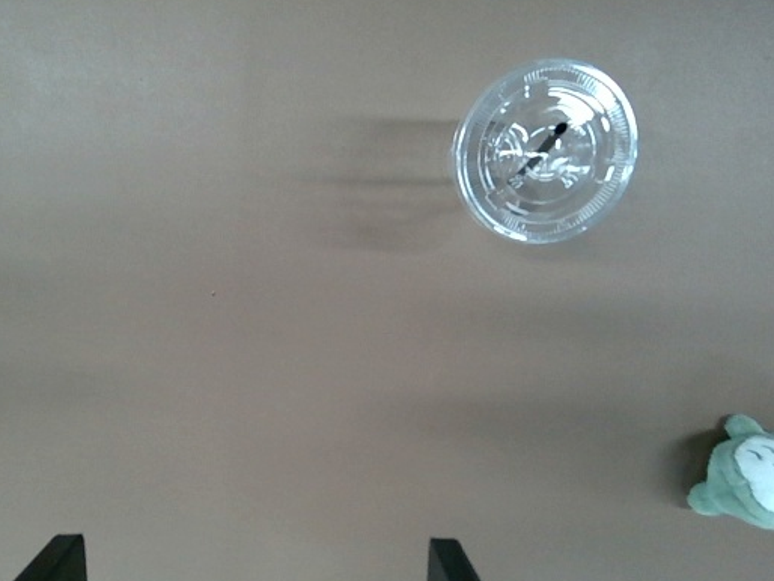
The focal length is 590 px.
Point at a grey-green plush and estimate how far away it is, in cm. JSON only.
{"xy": [749, 477], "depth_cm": 45.7}
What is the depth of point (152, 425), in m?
0.541
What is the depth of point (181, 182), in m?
0.477
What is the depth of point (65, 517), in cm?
57.5
